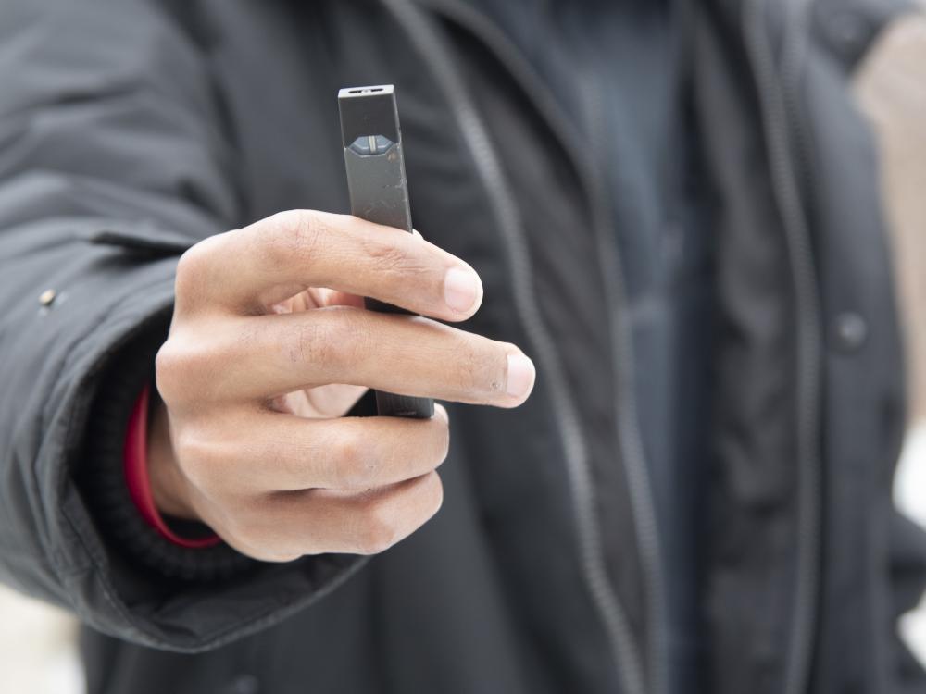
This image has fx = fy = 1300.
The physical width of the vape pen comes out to 15 millimetres.
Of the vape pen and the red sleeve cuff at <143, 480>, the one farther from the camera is the red sleeve cuff.
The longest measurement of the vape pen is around 87 millimetres.
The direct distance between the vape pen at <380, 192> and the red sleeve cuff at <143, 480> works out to 144 millimetres.
